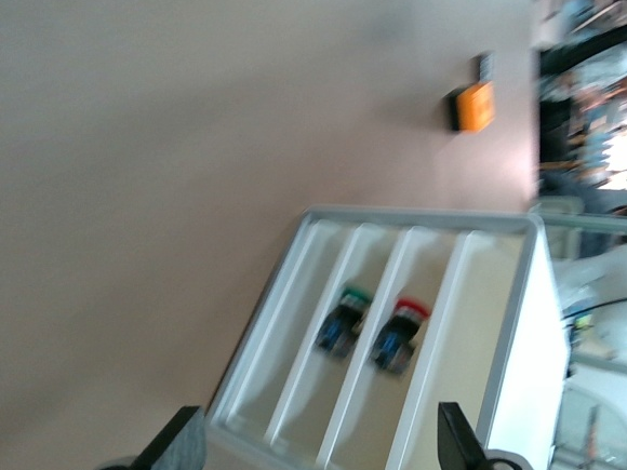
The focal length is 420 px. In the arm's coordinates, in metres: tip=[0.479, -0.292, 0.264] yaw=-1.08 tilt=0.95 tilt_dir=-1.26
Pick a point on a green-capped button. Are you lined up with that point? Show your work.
Green-capped button: at (343, 316)
Going straight down, the gripper lands at: (51, 296)
Error right in the image ~ 0.229 m
Error up in the image ~ -0.067 m
Image right, in the arm's axes = (cos(yaw), sin(yaw)) = (cos(-1.08), sin(-1.08)) = (0.471, -0.882)
Image up, in the arm's axes = (-sin(yaw), cos(yaw)) = (0.882, 0.471)
Move = error right * image right + error up * image up = 0.229 * (0.471, -0.882) + (-0.067) * (0.882, 0.471) = (0.049, -0.234) m
Goal = tip + move = (0.479, -0.292) + (0.049, -0.234) = (0.528, -0.526) m
Distance to move = sqrt(0.049**2 + (-0.234)**2) = 0.239 m
Lined up (within 0.02 m)? 0.239 >= 0.02, so no
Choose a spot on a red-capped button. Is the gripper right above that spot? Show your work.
Red-capped button: at (398, 332)
Going straight down, the gripper lands at: (51, 296)
Error right in the image ~ 0.239 m
Error up in the image ~ -0.075 m
Image right, in the arm's axes = (cos(yaw), sin(yaw)) = (cos(-1.08), sin(-1.08)) = (0.471, -0.882)
Image up, in the arm's axes = (-sin(yaw), cos(yaw)) = (0.882, 0.471)
Move = error right * image right + error up * image up = 0.239 * (0.471, -0.882) + (-0.075) * (0.882, 0.471) = (0.046, -0.246) m
Goal = tip + move = (0.479, -0.292) + (0.046, -0.246) = (0.525, -0.538) m
Distance to move = sqrt(0.046**2 + (-0.246)**2) = 0.250 m
Lined up (within 0.02 m)? 0.250 >= 0.02, so no
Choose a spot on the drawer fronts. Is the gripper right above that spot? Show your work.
Drawer fronts: at (357, 350)
Going straight down, the gripper lands at: (51, 296)
Error right in the image ~ 0.198 m
Error up in the image ~ -0.084 m
Image right, in the arm's axes = (cos(yaw), sin(yaw)) = (cos(-1.08), sin(-1.08)) = (0.471, -0.882)
Image up, in the arm's axes = (-sin(yaw), cos(yaw)) = (0.882, 0.471)
Move = error right * image right + error up * image up = 0.198 * (0.471, -0.882) + (-0.084) * (0.882, 0.471) = (0.019, -0.214) m
Goal = tip + move = (0.479, -0.292) + (0.019, -0.214) = (0.498, -0.506) m
Distance to move = sqrt(0.019**2 + (-0.214)**2) = 0.215 m
Lined up (within 0.02 m)? 0.215 >= 0.02, so no
